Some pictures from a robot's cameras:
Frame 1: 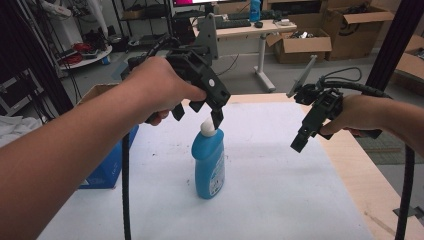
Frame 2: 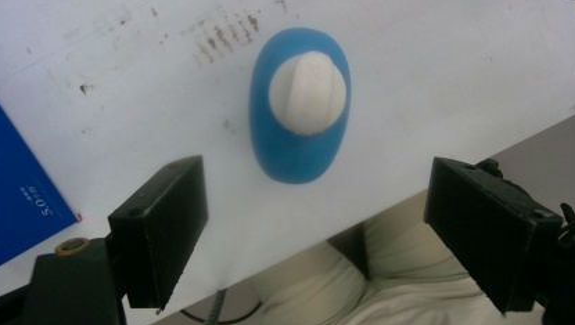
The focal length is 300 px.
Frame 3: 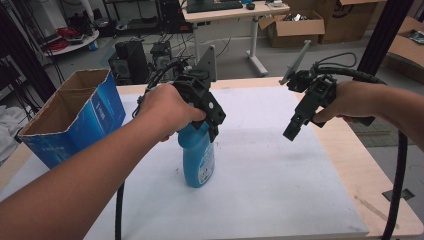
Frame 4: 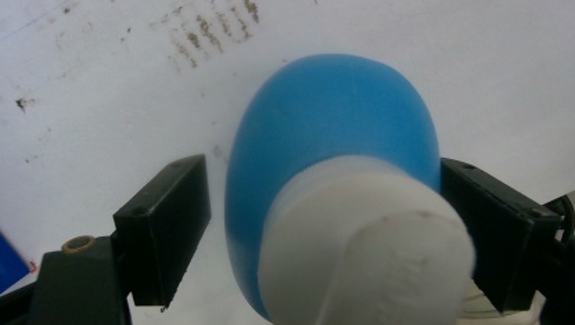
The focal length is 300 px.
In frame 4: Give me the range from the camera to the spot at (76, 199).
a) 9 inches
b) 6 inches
a

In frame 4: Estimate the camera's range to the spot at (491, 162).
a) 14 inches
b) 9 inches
b

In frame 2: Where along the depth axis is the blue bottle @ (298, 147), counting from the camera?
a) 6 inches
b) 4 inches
a

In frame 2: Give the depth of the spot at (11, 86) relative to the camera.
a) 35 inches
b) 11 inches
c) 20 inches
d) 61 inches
b

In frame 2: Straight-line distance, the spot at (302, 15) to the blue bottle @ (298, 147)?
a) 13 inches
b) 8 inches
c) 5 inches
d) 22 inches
b

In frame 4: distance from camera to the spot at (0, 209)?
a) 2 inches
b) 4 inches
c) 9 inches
c

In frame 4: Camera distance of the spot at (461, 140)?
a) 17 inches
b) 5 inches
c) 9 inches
c

